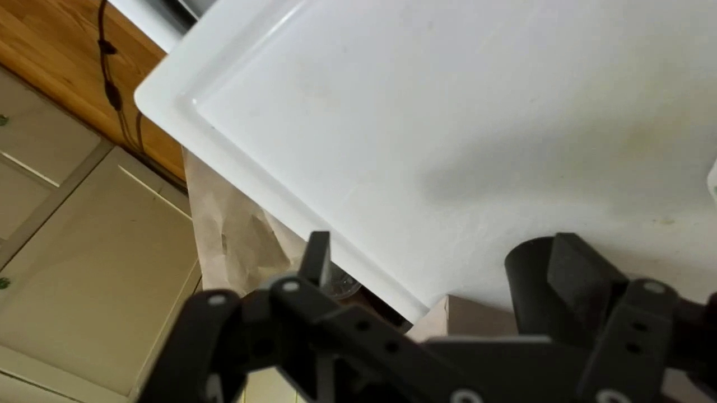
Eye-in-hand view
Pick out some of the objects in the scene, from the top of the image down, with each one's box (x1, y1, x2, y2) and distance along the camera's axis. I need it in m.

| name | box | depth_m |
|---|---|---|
| white object | [136, 0, 717, 321] | 0.176 |
| black cable | [97, 0, 144, 155] | 1.370 |
| beige cabinet | [0, 71, 100, 186] | 1.322 |
| beige cabinet | [0, 148, 200, 403] | 1.232 |
| brown paper bag | [184, 151, 305, 296] | 0.447 |
| beige cabinet | [0, 156, 53, 243] | 1.227 |
| black cylinder | [505, 237, 594, 348] | 0.187 |
| cardboard box | [406, 295, 517, 341] | 0.244 |

